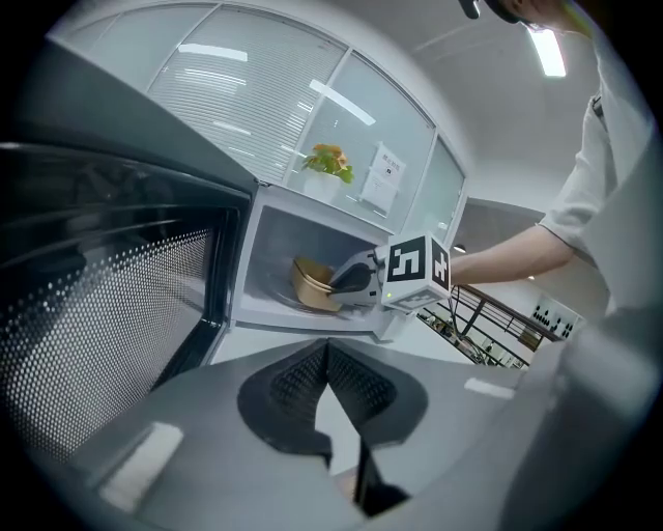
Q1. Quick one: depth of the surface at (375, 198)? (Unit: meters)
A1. 1.157 meters

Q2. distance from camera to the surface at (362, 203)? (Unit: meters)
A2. 1.127 meters

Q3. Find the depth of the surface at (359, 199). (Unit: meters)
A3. 1.107 meters

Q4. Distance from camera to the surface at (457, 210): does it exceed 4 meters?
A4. no

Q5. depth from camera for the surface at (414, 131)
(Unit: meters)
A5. 1.070 meters

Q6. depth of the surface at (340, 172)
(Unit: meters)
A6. 0.303 meters

